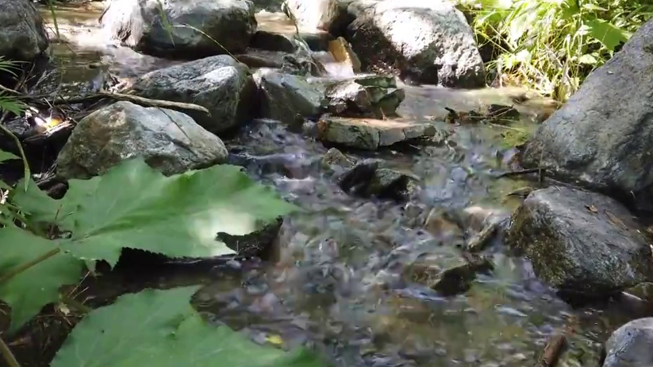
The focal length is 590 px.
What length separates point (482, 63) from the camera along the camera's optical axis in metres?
5.10

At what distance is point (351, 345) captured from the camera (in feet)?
7.07

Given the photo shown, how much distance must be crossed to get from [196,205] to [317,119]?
131 inches

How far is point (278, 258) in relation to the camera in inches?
105

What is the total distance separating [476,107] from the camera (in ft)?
15.0

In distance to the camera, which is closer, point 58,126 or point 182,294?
point 182,294

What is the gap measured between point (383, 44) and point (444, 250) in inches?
121

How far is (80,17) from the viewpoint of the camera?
5.65 metres

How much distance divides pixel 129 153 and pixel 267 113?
4.78 feet

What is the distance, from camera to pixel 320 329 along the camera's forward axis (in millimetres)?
2239

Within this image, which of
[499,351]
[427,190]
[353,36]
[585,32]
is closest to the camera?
[499,351]

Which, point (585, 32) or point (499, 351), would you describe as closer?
point (499, 351)

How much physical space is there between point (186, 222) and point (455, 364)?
1.64 metres

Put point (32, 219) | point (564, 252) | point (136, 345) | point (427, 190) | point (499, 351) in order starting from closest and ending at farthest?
point (136, 345) → point (32, 219) → point (499, 351) → point (564, 252) → point (427, 190)

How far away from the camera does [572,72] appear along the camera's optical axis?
4.52 meters

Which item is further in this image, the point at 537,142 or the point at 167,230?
the point at 537,142

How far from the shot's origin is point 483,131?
13.5ft

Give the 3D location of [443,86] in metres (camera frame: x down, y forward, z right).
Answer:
(-0.85, 5.14, 1.02)

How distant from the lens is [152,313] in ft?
1.96

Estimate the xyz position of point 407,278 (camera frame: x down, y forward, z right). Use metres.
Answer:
(0.42, 2.60, 0.36)

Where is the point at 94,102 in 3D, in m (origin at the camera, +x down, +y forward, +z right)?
(-0.46, 3.34, -1.32)

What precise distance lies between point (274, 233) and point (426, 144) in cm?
154

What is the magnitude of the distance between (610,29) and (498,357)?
9.32ft
